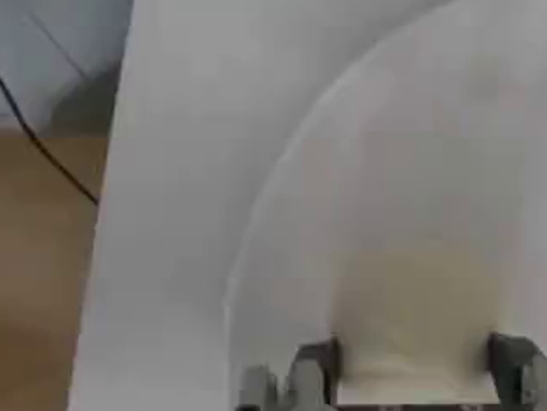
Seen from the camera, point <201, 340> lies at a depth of 9.6 inches.
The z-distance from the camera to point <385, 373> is 8.7 inches.
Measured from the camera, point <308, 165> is 8.8 inches away.
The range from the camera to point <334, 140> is 8.9 inches.
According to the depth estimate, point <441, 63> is 8.8 inches from the camera.
